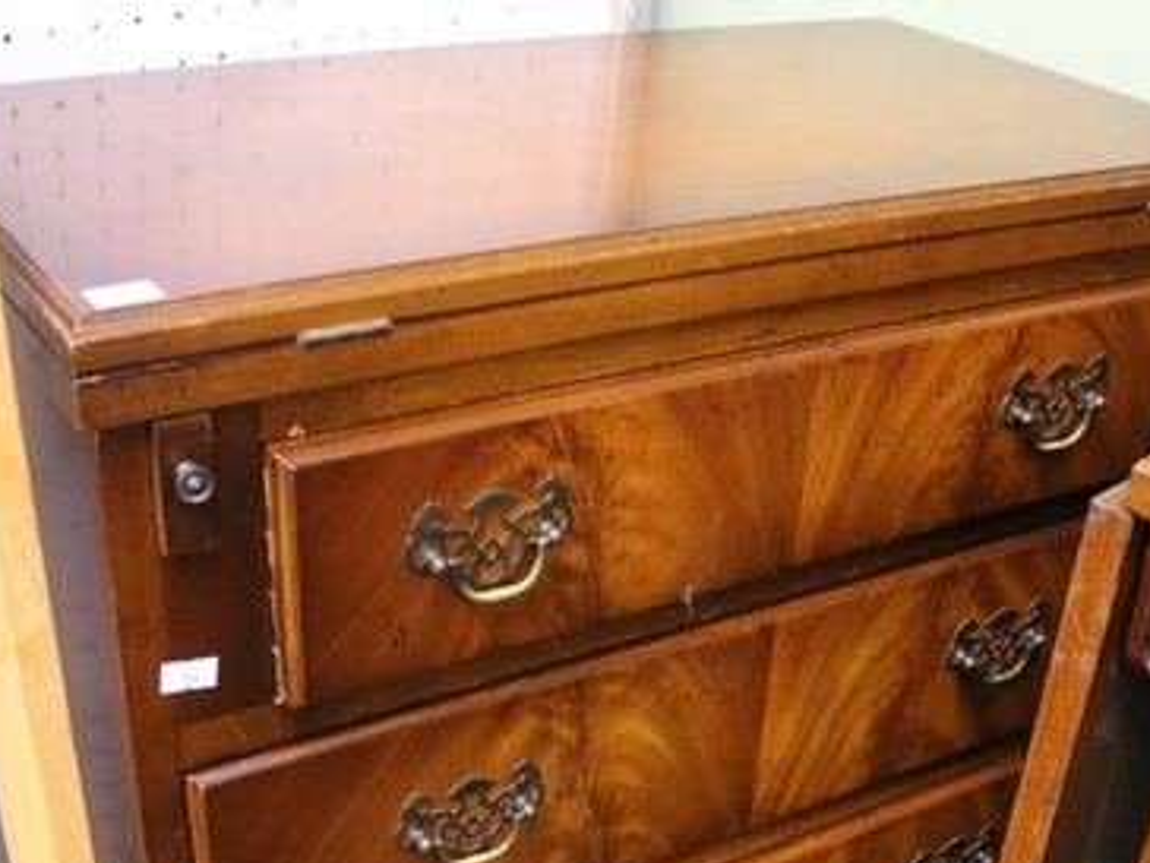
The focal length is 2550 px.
Q1. How far is the top drawer at x=693, y=482 from the mahogany chest of drawers at x=557, y=643?
[1] 0.15 m [2] 0.11 m
A1. 2

Q2. How far would I have to move to get from the brass handle loop at x=491, y=542 to the second drawer at x=605, y=769 in a straight line?
[1] 0.18 m [2] 0.09 m
A2. 1

Q3. For this image, determine the depth of the mahogany chest of drawers at x=557, y=643.
[1] 2.75 m [2] 1.31 m [3] 0.62 m
A3. 2

Q4. Can you tell how far the second drawer at x=605, y=769 is from the camera?
[1] 1.37 m [2] 0.81 m
A4. 1

Q5. Is the top drawer at x=693, y=482 out past 2 m from the camera?
[1] No [2] Yes
A5. 1

